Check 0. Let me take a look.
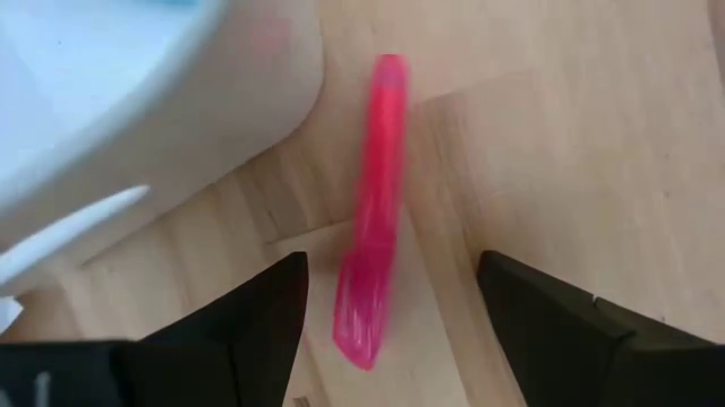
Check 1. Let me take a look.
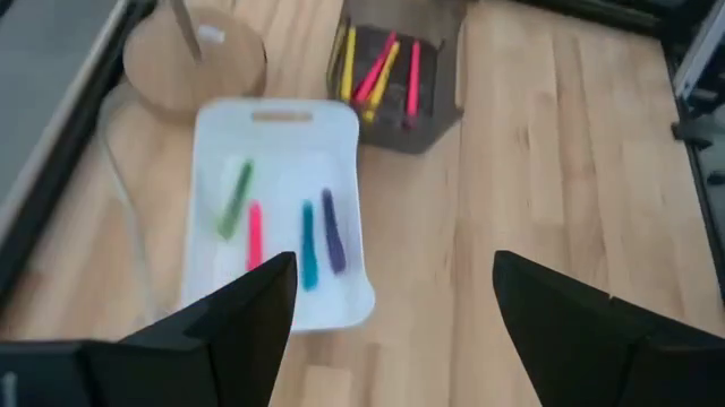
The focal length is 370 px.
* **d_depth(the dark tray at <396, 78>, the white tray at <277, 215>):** 9.0 centimetres
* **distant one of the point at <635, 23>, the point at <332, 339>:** the point at <635, 23>
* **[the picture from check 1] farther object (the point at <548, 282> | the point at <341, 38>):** the point at <341, 38>
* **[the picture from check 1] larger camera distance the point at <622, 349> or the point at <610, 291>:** the point at <610, 291>
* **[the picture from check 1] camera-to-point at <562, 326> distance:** 7.6 centimetres
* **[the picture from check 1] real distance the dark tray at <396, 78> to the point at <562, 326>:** 42.7 centimetres
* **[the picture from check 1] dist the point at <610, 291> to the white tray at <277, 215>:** 37.8 centimetres
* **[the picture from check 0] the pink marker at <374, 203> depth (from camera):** 10.3 centimetres
